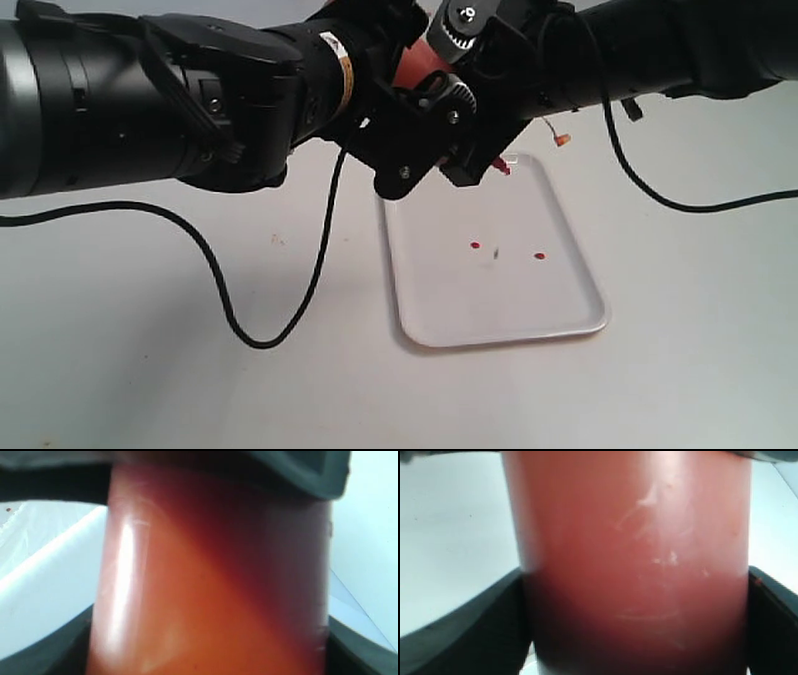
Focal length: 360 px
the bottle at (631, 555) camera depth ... 0.078 m
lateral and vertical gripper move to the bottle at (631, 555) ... left by 0.002 m, up by 0.037 m
